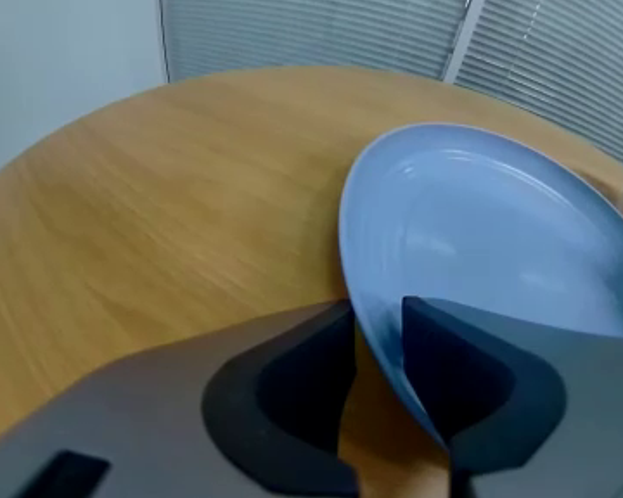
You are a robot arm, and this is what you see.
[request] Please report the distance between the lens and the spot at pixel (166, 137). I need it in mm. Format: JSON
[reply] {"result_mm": 194}
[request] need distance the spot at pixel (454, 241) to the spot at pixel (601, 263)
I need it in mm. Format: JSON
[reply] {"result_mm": 128}
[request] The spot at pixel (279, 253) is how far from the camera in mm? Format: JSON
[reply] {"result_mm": 144}
